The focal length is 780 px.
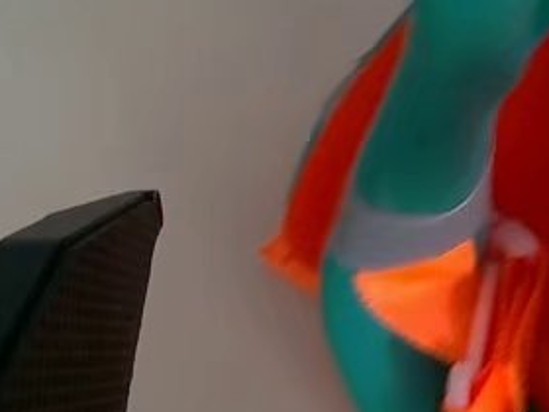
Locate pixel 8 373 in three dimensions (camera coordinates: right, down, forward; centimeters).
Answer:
(-2.1, 1.3, 6.4)

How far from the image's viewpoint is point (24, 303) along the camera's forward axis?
0.227 ft

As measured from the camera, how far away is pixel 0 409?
64mm

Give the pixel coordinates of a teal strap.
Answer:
(481,53)

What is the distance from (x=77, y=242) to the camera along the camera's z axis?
80mm

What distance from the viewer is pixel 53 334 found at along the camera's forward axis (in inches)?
2.80

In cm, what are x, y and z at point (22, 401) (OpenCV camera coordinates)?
(-2.0, 1.6, 6.7)

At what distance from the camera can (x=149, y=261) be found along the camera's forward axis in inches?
4.09

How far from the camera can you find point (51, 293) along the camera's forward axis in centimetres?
7.1

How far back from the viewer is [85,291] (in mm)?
79

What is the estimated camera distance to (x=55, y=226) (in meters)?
0.087
